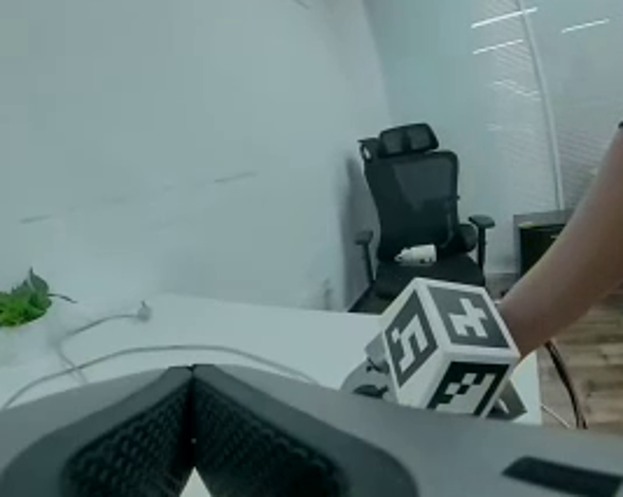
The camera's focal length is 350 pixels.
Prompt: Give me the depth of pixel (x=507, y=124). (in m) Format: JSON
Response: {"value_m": 2.604}

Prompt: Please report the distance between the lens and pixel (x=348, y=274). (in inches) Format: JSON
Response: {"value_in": 100.3}

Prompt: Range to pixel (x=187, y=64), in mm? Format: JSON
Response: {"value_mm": 1160}

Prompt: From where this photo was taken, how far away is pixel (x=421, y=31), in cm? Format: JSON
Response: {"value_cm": 258.6}

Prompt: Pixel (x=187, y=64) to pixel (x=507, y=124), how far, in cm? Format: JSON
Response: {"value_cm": 243.6}

